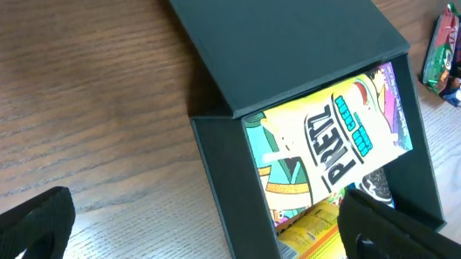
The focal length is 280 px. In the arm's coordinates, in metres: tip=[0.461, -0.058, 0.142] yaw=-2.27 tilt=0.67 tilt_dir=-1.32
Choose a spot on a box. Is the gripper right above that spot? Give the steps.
Box: at (290, 30)
Going straight down, the gripper lands at: (126, 155)
Offset right in the picture ~ 0.113 m
Offset up in the picture ~ 0.100 m
Picture right, in the arm's axes = (cos(yaw), sin(yaw)) = (cos(-2.27), sin(-2.27)) = (-0.644, -0.765)
Picture up, in the arm's axes = (-sin(yaw), cos(yaw)) = (0.765, -0.644)
Move = offset right * picture right + offset up * picture up = 0.113 * (-0.644, -0.765) + 0.100 * (0.765, -0.644) = (0.004, -0.151) m
Goal = tip + move = (0.461, -0.058) + (0.004, -0.151) = (0.465, -0.209) m
Distance to move = sqrt(0.004**2 + (-0.151)**2) = 0.151 m
Lined up (within 0.02 m)? 0.151 >= 0.02, so no
